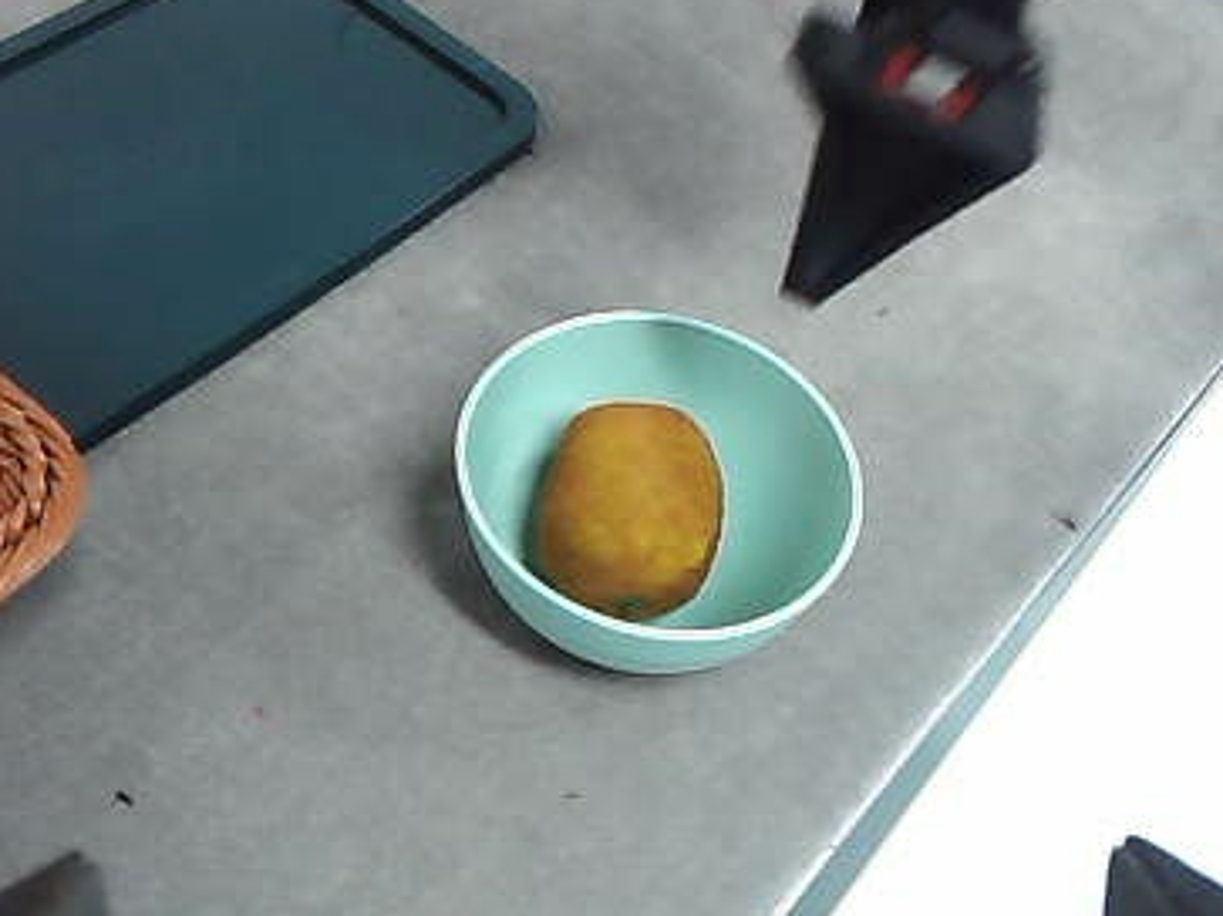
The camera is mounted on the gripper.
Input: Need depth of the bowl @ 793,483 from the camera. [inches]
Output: approx. 18.7 in
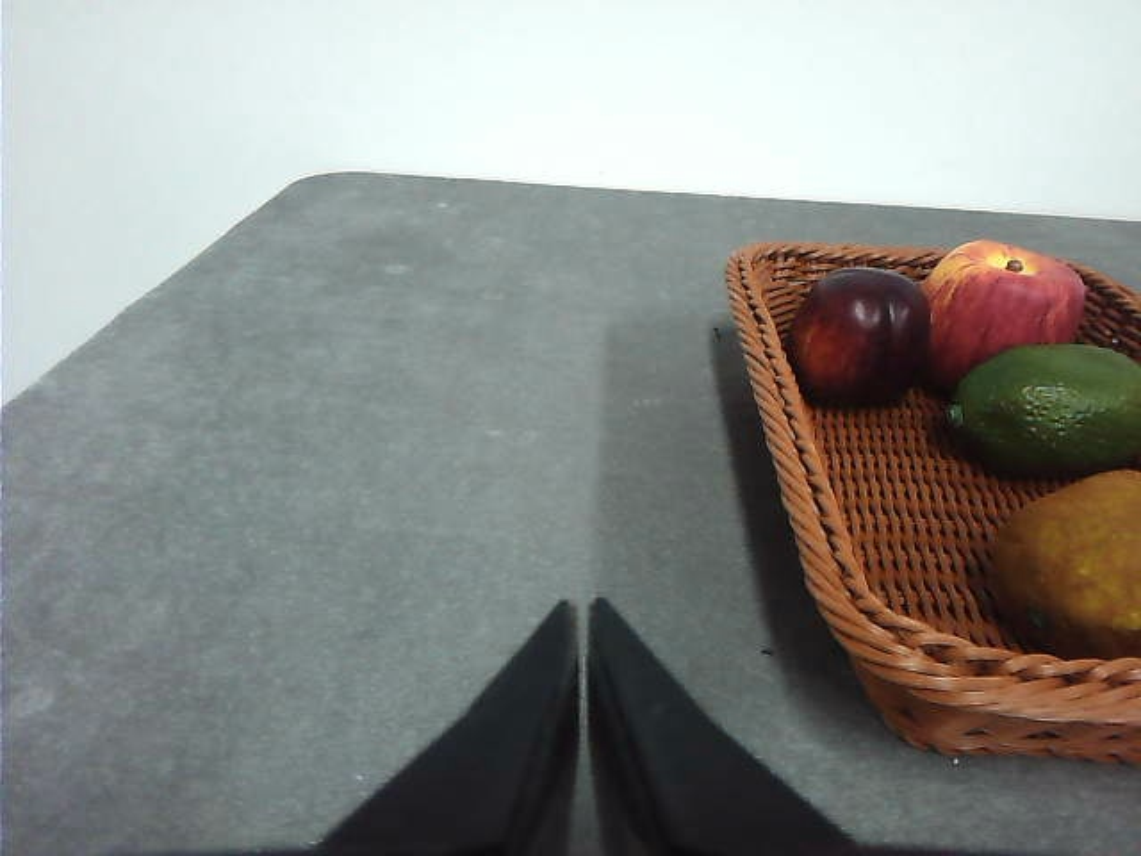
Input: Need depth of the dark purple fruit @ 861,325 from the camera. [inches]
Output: approx. 14.1 in
